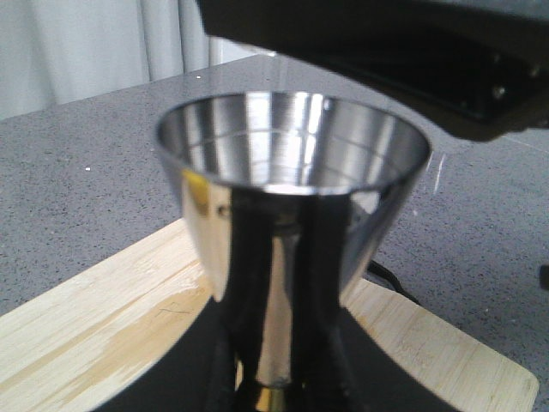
[request] how far is it the surface at x=13, y=29 to the surface at x=307, y=113
Use millimetres. No need to be exact. Reply in plain English.
[reply] A string stretched from the surface at x=13, y=29 to the surface at x=307, y=113 would measure 519mm.
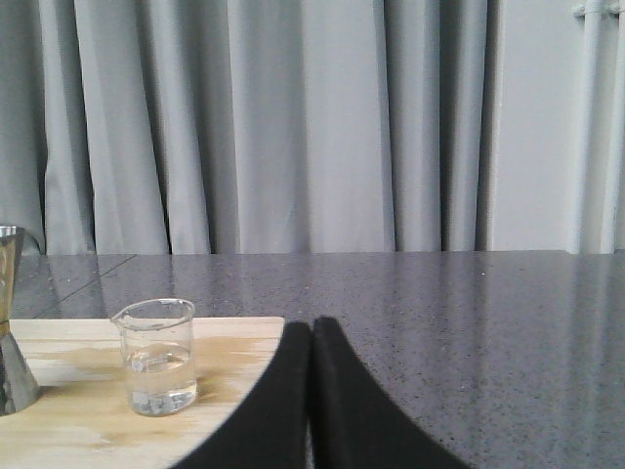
[request] how far is it the surface at x=213, y=260 to the surface at x=354, y=303
Use millimetres. No need to be exact. Reply in plain English.
[reply] A string stretched from the surface at x=213, y=260 to the surface at x=354, y=303 would measure 286mm.
